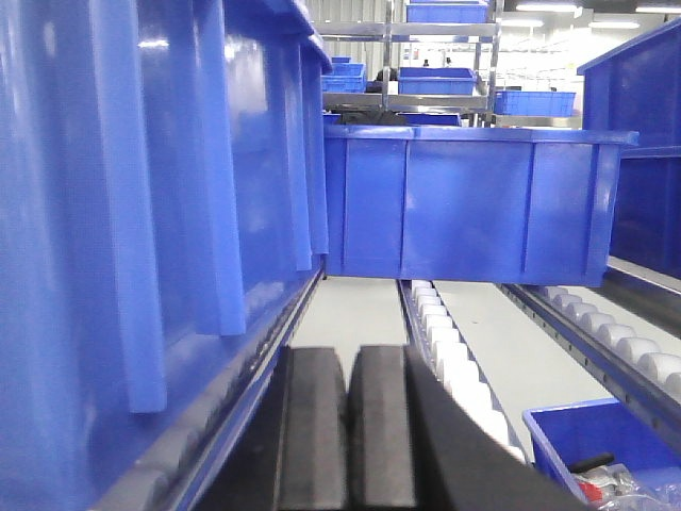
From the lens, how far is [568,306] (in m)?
0.54

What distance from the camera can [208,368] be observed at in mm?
264

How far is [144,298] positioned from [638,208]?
0.75 meters

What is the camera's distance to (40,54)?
155 millimetres

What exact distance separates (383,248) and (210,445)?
1.264 ft

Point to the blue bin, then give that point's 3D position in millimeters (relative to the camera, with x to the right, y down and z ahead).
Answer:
[129, 192], at (-69, -15, 174)

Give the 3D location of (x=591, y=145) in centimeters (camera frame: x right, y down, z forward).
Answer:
(26.9, -10.0, 56.7)

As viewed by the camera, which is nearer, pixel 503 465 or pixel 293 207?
pixel 503 465

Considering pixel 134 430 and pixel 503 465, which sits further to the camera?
pixel 134 430

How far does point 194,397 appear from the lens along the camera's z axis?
253mm

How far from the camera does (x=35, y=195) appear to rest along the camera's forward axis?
0.495 ft

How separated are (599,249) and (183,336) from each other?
0.50m

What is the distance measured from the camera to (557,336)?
0.53m

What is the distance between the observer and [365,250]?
0.61 metres

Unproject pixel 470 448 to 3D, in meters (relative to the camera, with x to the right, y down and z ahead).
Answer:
(0.018, 0.030, 0.074)

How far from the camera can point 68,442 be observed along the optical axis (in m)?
0.17

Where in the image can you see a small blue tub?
[605, 446]

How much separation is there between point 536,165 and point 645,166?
26.0cm

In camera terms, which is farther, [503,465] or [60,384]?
[60,384]
